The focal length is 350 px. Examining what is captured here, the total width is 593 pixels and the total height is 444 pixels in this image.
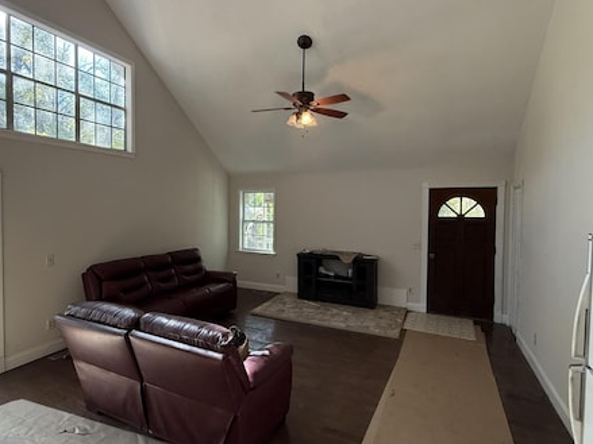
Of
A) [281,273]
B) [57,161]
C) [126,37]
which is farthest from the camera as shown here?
[281,273]

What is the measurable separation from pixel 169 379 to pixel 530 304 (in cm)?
415

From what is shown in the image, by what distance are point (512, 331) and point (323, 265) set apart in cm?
289

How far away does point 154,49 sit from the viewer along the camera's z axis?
15.6 feet

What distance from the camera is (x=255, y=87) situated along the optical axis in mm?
4988

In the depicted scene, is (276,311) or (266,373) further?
(276,311)

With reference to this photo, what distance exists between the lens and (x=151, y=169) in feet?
17.0

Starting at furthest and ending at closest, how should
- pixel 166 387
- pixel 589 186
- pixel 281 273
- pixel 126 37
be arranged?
1. pixel 281 273
2. pixel 126 37
3. pixel 589 186
4. pixel 166 387

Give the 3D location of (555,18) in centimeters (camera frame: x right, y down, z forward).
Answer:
(242, -193, 362)

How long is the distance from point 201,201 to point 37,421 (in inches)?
174

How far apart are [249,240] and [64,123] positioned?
14.1 feet

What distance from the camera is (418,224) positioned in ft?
20.4

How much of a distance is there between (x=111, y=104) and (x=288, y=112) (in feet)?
8.38

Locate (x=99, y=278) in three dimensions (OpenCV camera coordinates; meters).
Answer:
(-2.36, 0.68, 3.94)

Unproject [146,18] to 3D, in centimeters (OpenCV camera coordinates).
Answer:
(-196, -265, 432)

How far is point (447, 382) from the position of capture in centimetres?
368

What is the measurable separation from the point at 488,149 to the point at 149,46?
5.20 meters

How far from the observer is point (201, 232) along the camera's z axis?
6506 millimetres

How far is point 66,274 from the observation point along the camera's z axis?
3897mm

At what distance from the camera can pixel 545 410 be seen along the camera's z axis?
3.29 m

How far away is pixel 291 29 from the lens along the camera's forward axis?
13.4 feet

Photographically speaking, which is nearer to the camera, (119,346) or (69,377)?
(119,346)

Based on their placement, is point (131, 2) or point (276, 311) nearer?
point (131, 2)
